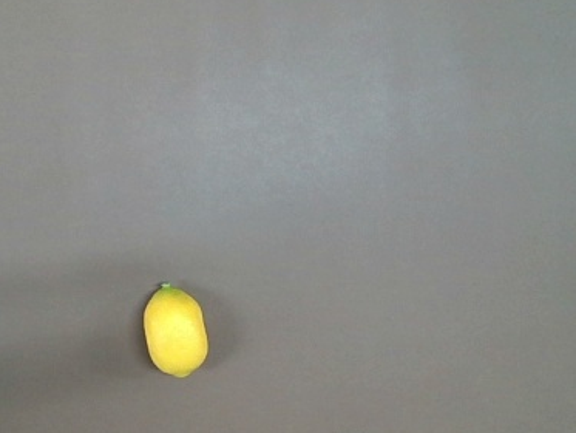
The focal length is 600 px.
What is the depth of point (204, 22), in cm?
60.4
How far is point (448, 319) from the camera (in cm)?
62.5
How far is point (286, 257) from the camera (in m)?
0.618
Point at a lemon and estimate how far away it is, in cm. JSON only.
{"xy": [173, 314], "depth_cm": 55.8}
